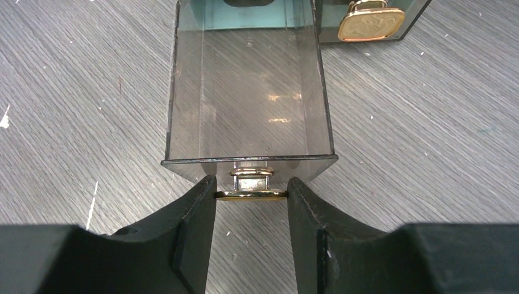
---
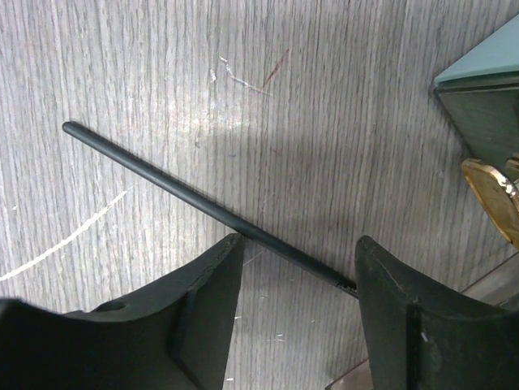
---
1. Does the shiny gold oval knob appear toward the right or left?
Right.
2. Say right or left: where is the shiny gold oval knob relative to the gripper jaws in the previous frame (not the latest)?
Right.
